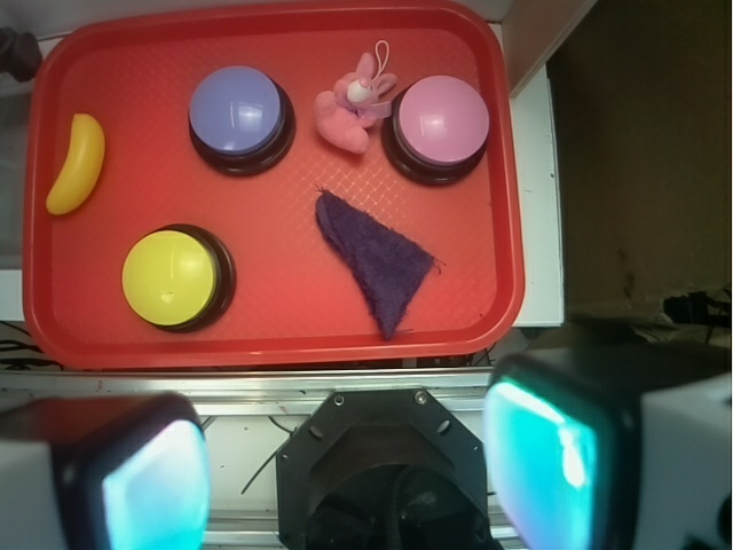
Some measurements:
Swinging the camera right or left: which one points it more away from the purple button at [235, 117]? right
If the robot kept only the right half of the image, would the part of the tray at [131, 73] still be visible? no
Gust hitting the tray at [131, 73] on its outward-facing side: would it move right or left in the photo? right
